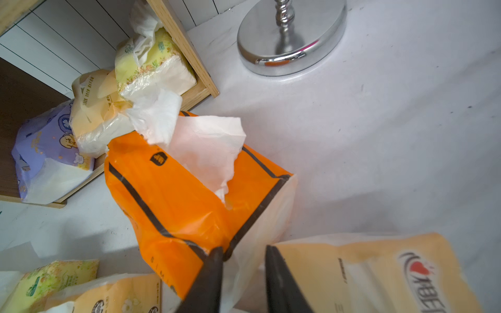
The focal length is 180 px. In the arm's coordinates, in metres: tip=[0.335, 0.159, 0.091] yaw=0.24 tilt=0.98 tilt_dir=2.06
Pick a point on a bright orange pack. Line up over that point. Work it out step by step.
Bright orange pack: pixel (183, 222)
Spot straight below the gripper: (275, 255)
Offset right in the picture ≈ -0.028 m
Offset up in the picture ≈ 0.015 m
Picture right, in the arm's axes = (cos(yaw), sin(yaw)) = (cos(0.24), sin(0.24)) = (0.971, 0.238)
Picture up, in the arm's axes = (-sin(yaw), cos(yaw)) = (-0.238, 0.971)
Move = offset right * picture right + offset up * picture up = -0.028 * (0.971, 0.238) + 0.015 * (-0.238, 0.971) = (-0.031, 0.008) m
Goal = tip + move = (0.335, 0.159) + (-0.031, 0.008) = (0.304, 0.167) m
Length of the move = sqrt((-0.031)^2 + 0.008^2) = 0.032 m
Lined up already (within 0.02 m)? 0.032 >= 0.02, so no
